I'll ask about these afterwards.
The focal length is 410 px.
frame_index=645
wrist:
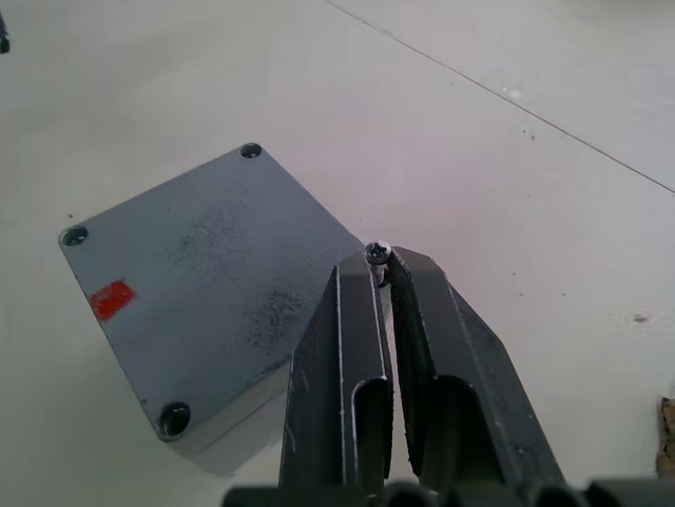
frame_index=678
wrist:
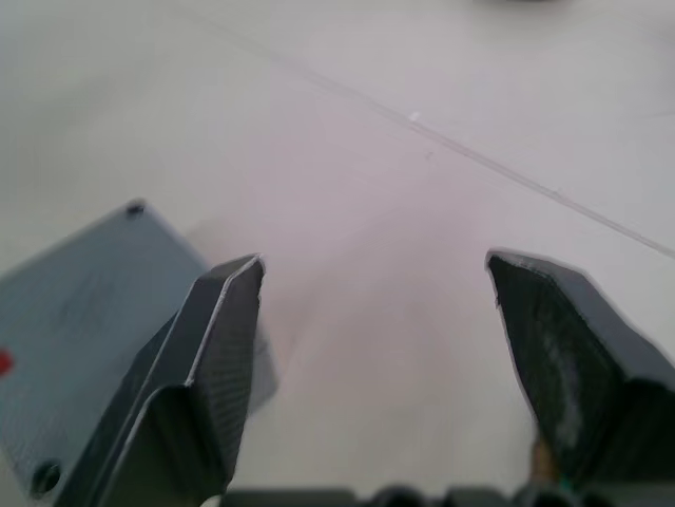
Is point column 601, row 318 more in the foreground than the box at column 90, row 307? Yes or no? yes
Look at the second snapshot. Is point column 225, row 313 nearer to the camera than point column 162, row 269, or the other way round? point column 225, row 313
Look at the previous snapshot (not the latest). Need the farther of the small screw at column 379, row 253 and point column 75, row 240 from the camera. point column 75, row 240
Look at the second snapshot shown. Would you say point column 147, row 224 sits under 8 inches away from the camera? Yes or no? yes
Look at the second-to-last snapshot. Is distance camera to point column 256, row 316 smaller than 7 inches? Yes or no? yes
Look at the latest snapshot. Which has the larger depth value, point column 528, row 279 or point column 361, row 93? point column 361, row 93
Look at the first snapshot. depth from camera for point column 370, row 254 3.7 inches
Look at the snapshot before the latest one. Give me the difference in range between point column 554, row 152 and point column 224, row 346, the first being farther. 5.3 inches
